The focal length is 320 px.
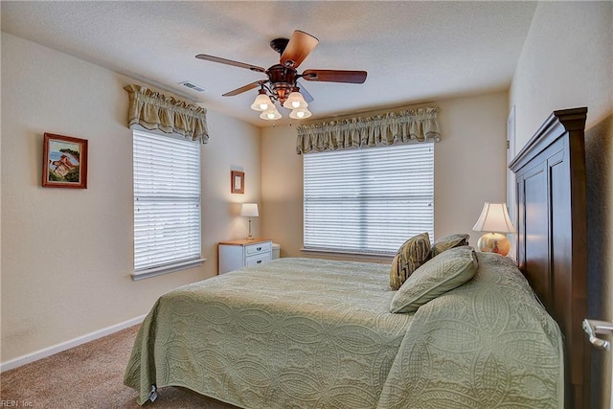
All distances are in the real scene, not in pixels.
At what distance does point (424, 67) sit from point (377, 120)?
1.31 metres

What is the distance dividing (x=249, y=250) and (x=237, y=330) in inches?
102

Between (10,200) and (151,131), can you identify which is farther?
(151,131)

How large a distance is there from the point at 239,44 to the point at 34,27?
4.89ft

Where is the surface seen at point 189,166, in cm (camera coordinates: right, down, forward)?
(-149, -49, 408)

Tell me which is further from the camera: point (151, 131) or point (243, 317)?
point (151, 131)

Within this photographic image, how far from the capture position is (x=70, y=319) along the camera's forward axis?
2.85 metres

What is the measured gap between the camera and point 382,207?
4.49 meters

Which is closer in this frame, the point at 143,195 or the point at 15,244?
the point at 15,244

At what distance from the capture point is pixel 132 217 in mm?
3379

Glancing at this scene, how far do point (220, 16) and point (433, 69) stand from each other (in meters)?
2.03

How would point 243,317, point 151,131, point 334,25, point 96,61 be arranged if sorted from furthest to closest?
1. point 151,131
2. point 96,61
3. point 334,25
4. point 243,317

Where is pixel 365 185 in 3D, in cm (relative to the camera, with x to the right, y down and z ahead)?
(84, -27, 460)

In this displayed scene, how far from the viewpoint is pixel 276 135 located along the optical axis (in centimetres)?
528

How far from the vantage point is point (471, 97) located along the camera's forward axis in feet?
12.8

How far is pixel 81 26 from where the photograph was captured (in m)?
2.36

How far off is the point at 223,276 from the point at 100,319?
157 cm

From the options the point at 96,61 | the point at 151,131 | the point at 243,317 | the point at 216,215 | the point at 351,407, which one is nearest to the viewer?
the point at 351,407

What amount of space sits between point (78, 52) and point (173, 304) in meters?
2.38

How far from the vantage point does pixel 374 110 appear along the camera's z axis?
14.6 ft

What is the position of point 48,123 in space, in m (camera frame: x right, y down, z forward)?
(-2.17, -0.69, 2.71)

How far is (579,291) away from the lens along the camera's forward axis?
1003 mm

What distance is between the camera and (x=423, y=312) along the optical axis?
1395 mm
